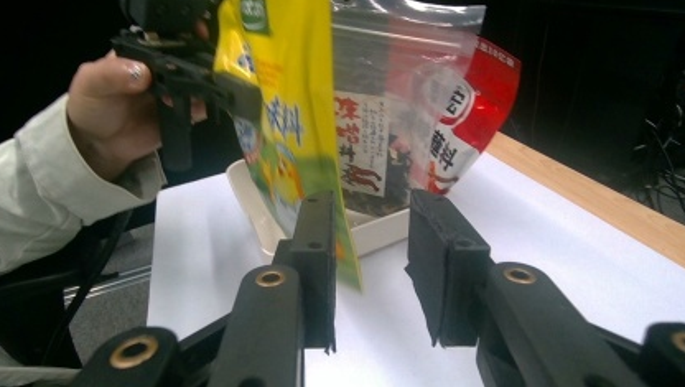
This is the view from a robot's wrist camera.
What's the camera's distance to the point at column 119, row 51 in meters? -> 0.26 m
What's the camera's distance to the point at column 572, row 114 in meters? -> 1.41 m
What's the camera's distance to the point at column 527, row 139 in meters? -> 1.52 m
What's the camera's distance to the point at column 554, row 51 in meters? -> 1.32 m
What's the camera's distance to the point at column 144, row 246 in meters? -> 1.51 m
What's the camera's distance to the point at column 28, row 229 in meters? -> 0.33 m
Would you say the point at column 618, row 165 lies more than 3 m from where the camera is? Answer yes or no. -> no
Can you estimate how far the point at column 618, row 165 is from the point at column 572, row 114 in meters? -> 0.28 m
